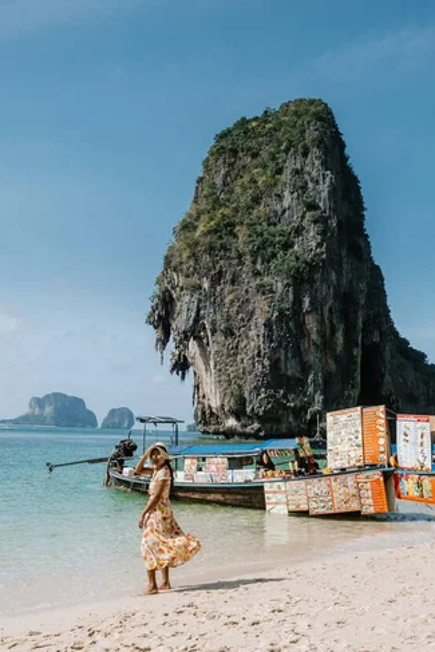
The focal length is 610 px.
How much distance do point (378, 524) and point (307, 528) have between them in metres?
1.75

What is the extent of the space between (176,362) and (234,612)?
49317mm

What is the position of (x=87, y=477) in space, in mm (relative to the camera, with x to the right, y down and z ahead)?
(-5702, 6646, 27034)

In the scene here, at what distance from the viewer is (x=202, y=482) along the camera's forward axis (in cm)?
1770

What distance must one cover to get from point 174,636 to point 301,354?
42496 millimetres

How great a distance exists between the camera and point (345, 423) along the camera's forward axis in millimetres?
14261

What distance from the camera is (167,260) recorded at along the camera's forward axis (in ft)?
178

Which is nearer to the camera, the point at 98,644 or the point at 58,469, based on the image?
the point at 98,644

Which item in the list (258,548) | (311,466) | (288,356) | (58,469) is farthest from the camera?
(288,356)

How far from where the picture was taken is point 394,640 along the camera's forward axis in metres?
4.41

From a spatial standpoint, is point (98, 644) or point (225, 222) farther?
point (225, 222)

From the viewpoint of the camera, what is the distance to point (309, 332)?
47.2 meters

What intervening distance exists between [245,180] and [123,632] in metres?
51.6

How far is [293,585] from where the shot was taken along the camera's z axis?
23.4ft

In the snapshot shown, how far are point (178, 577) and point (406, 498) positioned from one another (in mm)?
7199

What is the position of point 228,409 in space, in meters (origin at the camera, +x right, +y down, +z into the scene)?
(0.83, 6.41, 47.38)

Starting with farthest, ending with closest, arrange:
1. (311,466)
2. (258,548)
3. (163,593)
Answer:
(311,466) → (258,548) → (163,593)

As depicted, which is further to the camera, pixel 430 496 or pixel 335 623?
pixel 430 496

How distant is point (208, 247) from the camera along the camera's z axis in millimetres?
50498

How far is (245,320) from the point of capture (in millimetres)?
48163

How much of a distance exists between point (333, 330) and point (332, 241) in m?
7.05

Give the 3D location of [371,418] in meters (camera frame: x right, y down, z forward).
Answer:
(3.48, 2.09, 13.79)

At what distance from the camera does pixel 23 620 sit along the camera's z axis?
254 inches
